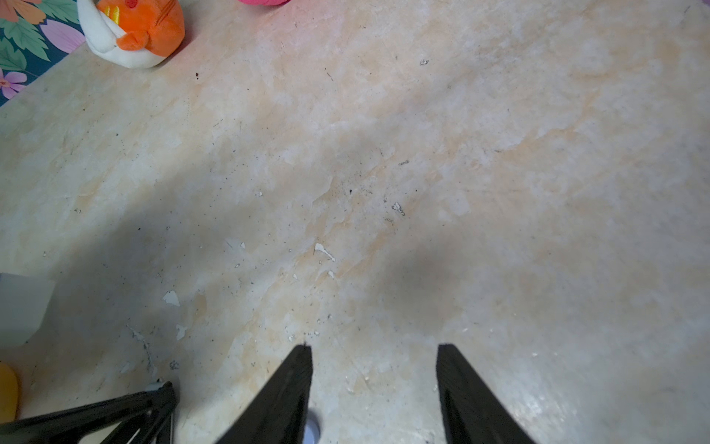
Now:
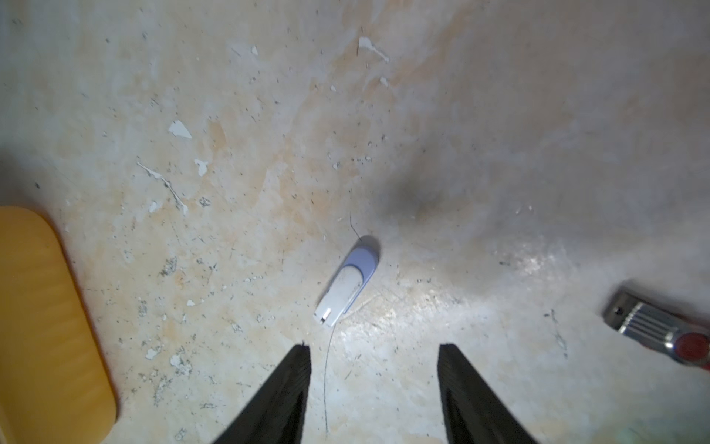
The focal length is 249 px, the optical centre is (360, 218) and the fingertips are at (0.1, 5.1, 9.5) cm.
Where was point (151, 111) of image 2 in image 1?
[153, 282]
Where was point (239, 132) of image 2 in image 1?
[218, 304]
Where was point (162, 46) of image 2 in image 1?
[178, 236]
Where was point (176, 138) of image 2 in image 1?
[167, 305]
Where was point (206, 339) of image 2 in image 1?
out of view
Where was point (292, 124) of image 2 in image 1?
[261, 301]
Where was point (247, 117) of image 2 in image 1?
[228, 292]
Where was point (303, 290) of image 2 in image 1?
out of view
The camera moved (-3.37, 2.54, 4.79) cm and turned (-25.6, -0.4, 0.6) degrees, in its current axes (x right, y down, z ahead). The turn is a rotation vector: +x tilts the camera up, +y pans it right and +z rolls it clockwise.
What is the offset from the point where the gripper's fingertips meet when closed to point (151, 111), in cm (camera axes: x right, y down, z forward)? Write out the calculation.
Match in image 1: (153, 282)
Lens distortion: small, but non-square pixels can throw off triangulation
Depth by eye ≈ 18.0 cm
Right of the camera ≈ -15.2 cm
Down from the camera ≈ -7.2 cm
From the fingertips = (right, down, depth) - fingertips = (-15.2, -7.2, 18.0) - (0.1, 5.1, 9.5) = (-15.3, -12.3, 8.5) cm
Would the fingertips close on that exact spot? no
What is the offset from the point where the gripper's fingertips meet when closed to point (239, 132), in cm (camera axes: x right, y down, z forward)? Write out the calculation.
Match in image 1: (218, 304)
Lens distortion: small, but non-square pixels can throw off triangulation
Depth by eye ≈ 16.4 cm
Right of the camera ≈ -8.0 cm
Down from the camera ≈ -5.3 cm
From the fingertips = (right, down, depth) - fingertips = (-8.0, -5.3, 16.4) - (0.1, 5.1, 9.5) = (-8.1, -10.4, 6.9) cm
Would the fingertips close on that exact spot? no
